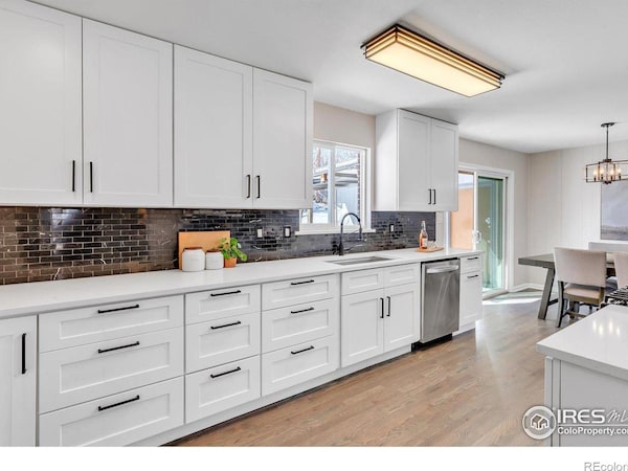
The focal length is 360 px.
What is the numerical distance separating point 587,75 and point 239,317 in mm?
3099

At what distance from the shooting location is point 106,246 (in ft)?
7.51

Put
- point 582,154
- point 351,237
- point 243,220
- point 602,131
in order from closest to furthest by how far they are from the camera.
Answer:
1. point 243,220
2. point 351,237
3. point 602,131
4. point 582,154

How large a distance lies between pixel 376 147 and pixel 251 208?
1.74 m

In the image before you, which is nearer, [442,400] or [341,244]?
[442,400]

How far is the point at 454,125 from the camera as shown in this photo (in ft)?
13.4

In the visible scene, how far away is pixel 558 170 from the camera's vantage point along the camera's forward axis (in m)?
5.68

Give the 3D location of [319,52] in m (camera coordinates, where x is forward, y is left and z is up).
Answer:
(2.36, -0.04, 1.21)

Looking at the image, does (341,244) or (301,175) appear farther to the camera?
(341,244)

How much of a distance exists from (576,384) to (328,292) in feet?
5.59

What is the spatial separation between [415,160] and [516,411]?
238 centimetres

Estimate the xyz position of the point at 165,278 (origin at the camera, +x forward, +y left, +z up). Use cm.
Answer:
(217, 89, -26)

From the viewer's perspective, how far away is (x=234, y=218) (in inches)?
113

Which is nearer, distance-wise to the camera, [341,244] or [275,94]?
[275,94]

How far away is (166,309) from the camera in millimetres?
1913

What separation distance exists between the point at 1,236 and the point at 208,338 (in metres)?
1.26

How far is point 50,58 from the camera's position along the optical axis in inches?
72.7

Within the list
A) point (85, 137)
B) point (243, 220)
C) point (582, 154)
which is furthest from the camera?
point (582, 154)

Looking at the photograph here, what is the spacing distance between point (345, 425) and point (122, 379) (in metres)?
1.27

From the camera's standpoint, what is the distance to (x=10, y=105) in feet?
5.75

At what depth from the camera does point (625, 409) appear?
95cm

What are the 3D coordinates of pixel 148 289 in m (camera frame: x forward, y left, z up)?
(1.87, 0.86, -0.28)

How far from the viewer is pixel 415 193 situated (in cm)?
372
